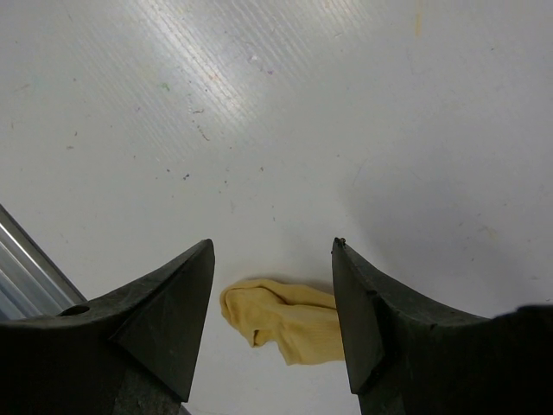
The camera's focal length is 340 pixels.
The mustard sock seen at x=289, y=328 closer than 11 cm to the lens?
No.
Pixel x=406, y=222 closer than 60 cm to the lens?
Yes.
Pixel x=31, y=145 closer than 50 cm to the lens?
Yes.
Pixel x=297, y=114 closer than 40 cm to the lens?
Yes.
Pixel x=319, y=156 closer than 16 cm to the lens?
No.
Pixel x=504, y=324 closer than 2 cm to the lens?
No.
